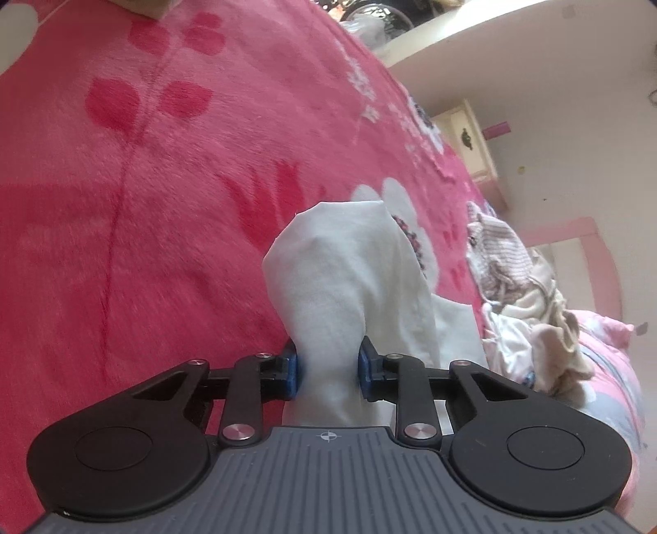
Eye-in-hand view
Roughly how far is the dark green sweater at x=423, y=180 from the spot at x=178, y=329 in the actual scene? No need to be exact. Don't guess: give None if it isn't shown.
None
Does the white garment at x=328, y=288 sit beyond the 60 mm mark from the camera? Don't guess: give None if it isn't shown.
yep
